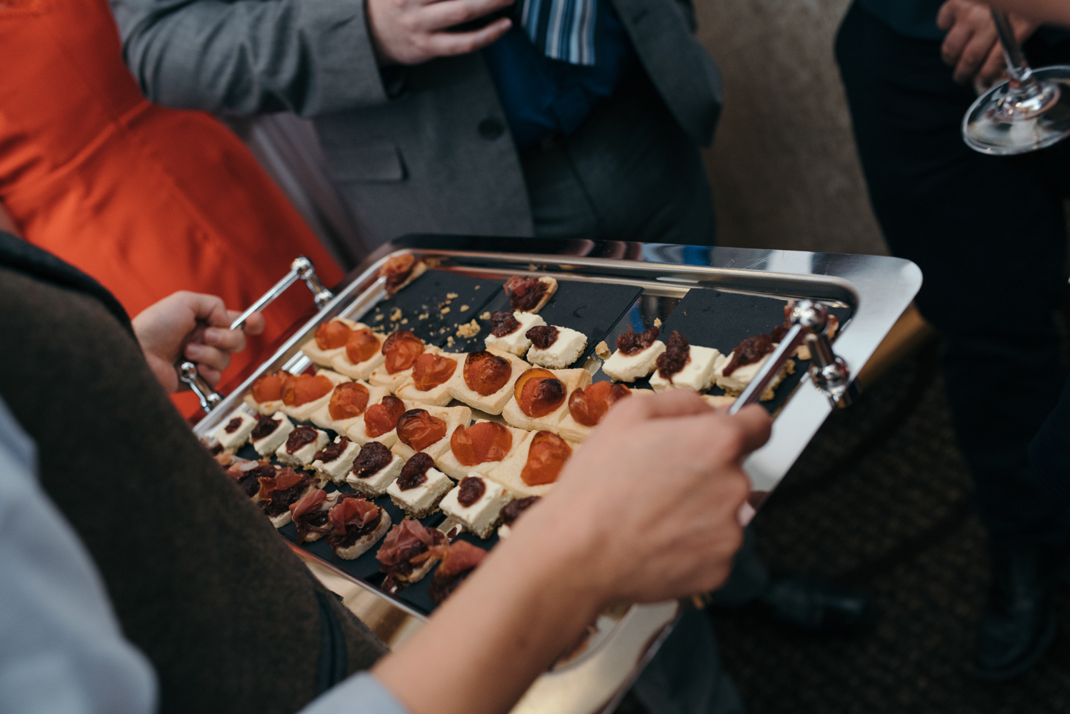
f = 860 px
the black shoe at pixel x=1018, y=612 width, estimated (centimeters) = 10
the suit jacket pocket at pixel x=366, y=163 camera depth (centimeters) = 131
